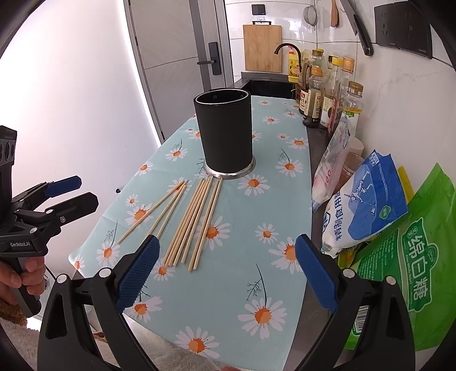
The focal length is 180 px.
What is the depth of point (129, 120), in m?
1.42
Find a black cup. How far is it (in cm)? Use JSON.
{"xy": [224, 111], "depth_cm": 27.0}
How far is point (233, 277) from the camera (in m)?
0.23
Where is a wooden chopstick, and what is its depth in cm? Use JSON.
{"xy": [168, 193], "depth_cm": 35.5}
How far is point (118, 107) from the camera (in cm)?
124.8
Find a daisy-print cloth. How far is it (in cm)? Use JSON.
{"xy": [235, 311], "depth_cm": 19.6}
